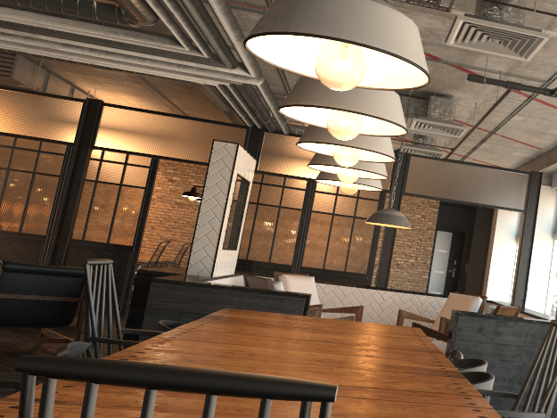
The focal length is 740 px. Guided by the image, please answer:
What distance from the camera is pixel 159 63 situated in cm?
781

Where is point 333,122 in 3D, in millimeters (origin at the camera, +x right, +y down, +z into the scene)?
(145, -240, 2166)

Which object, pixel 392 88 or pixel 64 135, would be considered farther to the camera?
pixel 64 135

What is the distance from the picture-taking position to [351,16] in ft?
4.54

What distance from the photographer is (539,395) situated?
2845mm

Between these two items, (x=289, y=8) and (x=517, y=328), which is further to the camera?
(x=517, y=328)

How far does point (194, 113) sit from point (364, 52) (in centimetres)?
1160

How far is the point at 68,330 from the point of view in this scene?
968cm

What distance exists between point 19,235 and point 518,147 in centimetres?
688

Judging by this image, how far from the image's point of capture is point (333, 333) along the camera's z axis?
3956mm

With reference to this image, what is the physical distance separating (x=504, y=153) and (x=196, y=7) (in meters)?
7.10

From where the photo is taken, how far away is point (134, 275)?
39.2ft

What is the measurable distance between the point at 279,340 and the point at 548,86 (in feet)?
15.1

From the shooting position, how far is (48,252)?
39.5 feet

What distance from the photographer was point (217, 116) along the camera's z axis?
1297 cm

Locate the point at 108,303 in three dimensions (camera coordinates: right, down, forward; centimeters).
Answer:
(-72, 43, 402)

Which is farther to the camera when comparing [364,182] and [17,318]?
[17,318]

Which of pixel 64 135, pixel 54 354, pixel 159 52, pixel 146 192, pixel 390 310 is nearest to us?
pixel 54 354

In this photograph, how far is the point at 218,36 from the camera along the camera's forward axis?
634cm

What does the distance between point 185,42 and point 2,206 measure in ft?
20.4

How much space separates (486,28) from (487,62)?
1.46 metres

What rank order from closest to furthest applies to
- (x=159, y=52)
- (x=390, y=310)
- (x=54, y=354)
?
(x=54, y=354), (x=159, y=52), (x=390, y=310)

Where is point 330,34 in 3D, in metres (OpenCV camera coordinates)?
(0.08, -0.31, 1.37)
